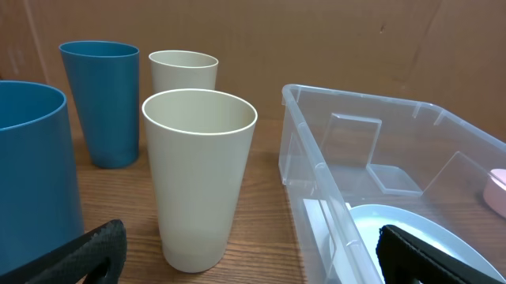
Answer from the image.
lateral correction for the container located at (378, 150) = right 22.9 cm
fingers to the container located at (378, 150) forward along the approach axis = 34.8 cm
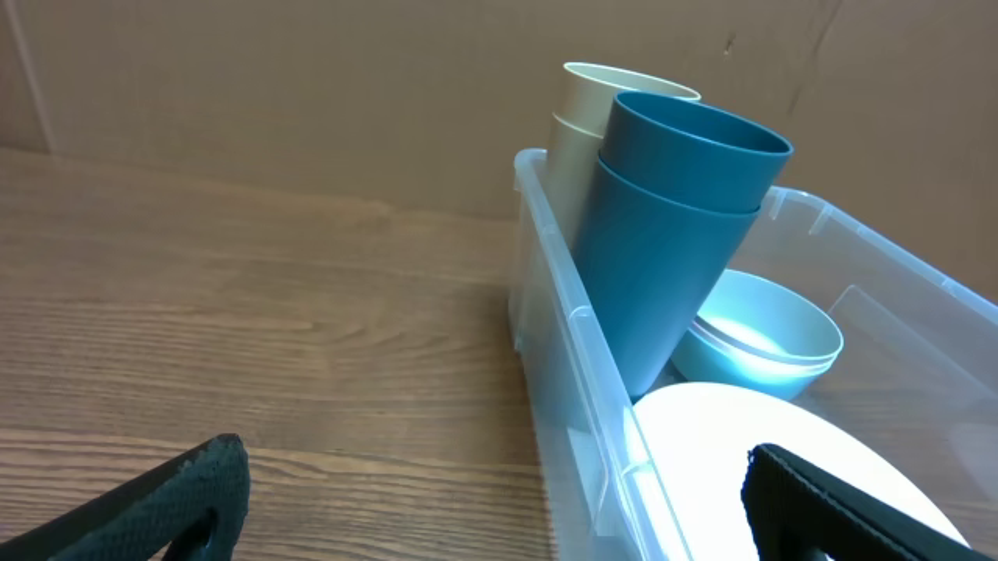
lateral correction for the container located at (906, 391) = right 27.6 cm
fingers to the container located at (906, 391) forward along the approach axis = 20.3 cm
